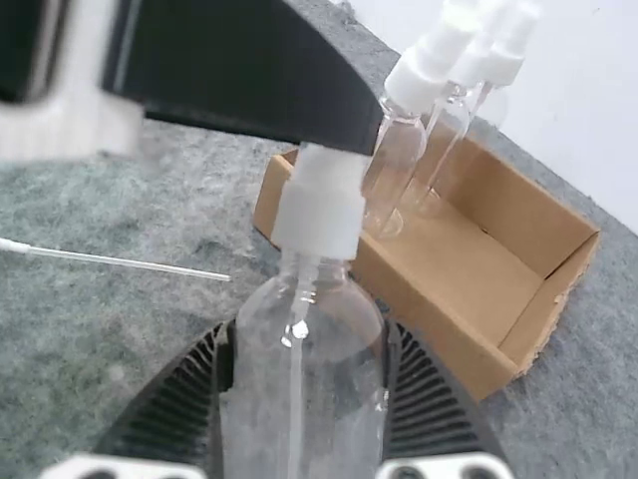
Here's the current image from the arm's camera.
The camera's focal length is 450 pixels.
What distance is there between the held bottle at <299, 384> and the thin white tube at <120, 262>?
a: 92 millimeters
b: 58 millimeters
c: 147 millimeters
c
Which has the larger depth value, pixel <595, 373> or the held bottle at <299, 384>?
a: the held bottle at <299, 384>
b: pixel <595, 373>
b
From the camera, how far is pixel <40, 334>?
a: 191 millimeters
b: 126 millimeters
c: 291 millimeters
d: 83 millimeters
a
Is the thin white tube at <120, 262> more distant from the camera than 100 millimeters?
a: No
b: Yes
b
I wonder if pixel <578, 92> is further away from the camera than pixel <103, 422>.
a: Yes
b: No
a
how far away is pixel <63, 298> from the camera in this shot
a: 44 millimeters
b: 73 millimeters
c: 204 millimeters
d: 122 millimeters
c
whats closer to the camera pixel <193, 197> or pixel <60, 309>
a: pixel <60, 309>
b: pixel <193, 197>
a
